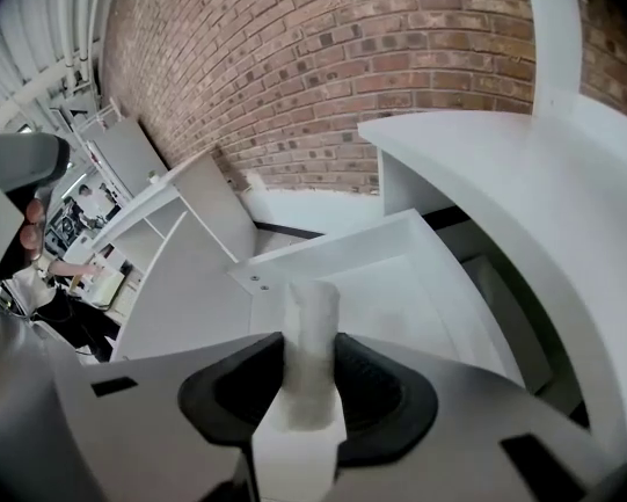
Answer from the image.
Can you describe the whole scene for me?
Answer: My gripper is holding a whitish, roughly cylindrical object above an open white drawer. White furniture stands around it, with a brick wall behind. Off to the left there is a busier part of the room with people in it.
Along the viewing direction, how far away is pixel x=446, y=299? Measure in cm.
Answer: 17.0
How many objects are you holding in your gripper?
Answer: I'm holding one object.
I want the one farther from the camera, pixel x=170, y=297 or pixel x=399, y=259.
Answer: pixel x=399, y=259
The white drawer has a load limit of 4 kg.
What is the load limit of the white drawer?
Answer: The white drawer's load limit is 4 kg.
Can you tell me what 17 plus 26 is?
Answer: 17 plus 26 is 43.
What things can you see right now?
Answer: I can see a white drawer, white furniture, a brick wall, my black gripper fingers, a whitish object between them, and people in the background.
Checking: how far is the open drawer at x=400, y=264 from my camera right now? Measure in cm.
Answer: 25.6
